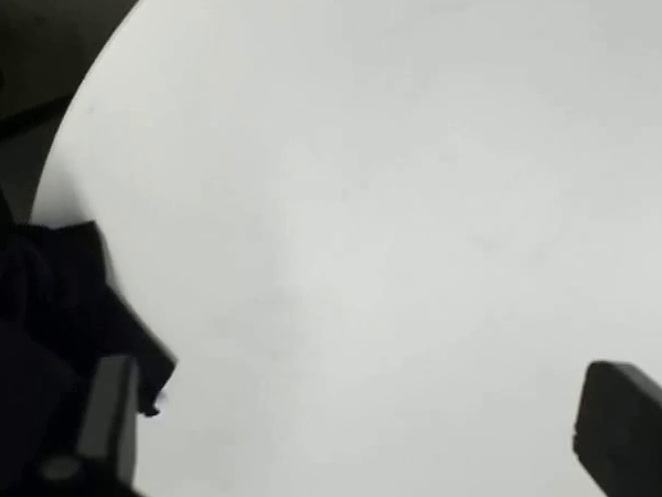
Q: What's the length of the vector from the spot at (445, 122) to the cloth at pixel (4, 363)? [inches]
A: 14.3
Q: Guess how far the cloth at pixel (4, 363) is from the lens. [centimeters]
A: 50.1
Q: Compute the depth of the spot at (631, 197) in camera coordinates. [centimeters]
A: 66.9
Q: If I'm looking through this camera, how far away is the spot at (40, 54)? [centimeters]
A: 138.2
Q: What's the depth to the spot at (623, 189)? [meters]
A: 0.666
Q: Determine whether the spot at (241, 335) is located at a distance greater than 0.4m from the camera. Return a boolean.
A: True
